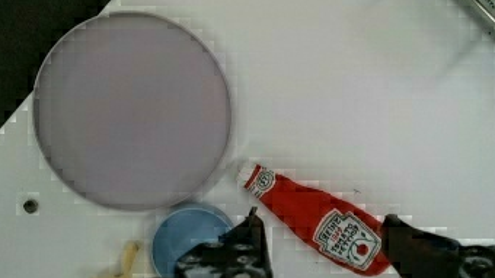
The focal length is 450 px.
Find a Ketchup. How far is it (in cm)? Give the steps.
Location: (319, 221)
Endpoints: (306, 242), (333, 197)
Apparent size = sqrt((333 - 306)^2 + (242 - 197)^2) = 52 px
True size: about 6.4 cm
Depth = focal length * true size / apparent size = 450 * 6.4 / 52 = 55.4 cm
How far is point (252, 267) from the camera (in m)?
0.117
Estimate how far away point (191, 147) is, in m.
0.537
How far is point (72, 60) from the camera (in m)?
0.520
